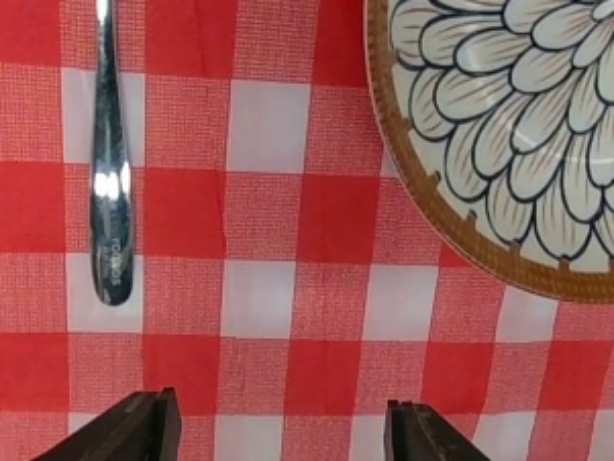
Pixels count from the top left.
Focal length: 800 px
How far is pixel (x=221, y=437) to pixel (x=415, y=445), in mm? approx 205 mm
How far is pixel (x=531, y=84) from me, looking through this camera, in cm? Somewhere near 28.7 cm.
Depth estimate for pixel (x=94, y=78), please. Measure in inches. Estimated at 10.3 in.
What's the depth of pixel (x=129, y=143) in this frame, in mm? Somewhere near 271 mm.
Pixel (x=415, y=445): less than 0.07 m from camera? No.
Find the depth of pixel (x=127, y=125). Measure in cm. 26.9 cm.
